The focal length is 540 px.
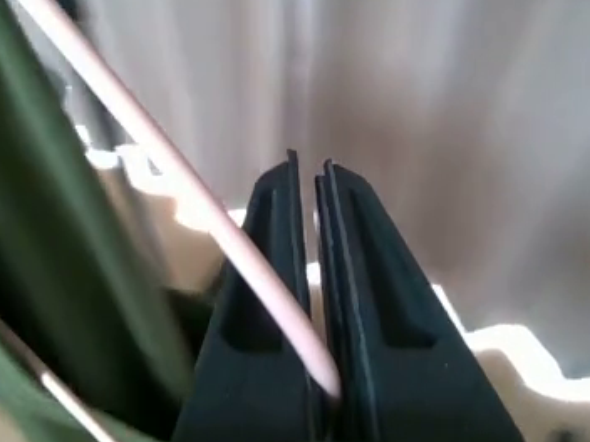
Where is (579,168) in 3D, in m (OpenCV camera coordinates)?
(0.351, -0.065, 0.681)

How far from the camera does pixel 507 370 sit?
1.048 metres

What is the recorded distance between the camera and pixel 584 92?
0.596 metres

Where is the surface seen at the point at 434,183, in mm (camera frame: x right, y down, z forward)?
(205, -55, 805)

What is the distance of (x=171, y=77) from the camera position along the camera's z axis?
0.862 m

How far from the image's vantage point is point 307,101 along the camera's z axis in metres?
0.774

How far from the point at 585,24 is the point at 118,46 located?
0.657m

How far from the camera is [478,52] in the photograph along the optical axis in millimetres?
607

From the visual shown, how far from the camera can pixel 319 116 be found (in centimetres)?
78.8

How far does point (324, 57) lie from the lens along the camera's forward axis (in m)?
0.700

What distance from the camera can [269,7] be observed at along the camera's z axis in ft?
2.186

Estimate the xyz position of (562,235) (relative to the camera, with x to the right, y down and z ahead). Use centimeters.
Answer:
(37.9, 2.0, 78.5)

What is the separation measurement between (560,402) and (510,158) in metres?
0.552

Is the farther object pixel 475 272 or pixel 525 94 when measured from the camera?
pixel 475 272

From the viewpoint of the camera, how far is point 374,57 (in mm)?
673

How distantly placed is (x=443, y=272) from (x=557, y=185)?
31.0cm

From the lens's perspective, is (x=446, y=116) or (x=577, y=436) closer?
(x=446, y=116)

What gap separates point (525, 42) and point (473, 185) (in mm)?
241

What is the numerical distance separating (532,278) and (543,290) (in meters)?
0.036

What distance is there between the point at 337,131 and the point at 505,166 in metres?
0.235
